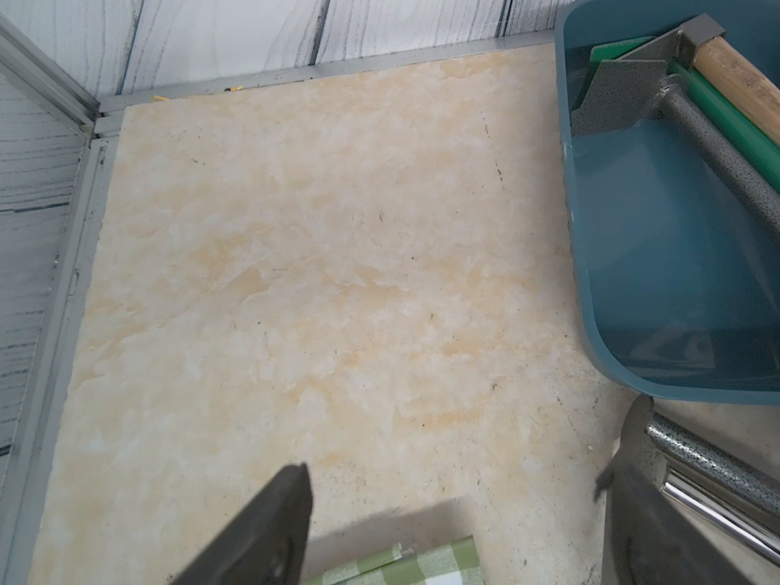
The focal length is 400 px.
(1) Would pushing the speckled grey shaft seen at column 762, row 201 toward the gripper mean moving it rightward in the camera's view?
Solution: no
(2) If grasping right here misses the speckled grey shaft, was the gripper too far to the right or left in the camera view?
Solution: left
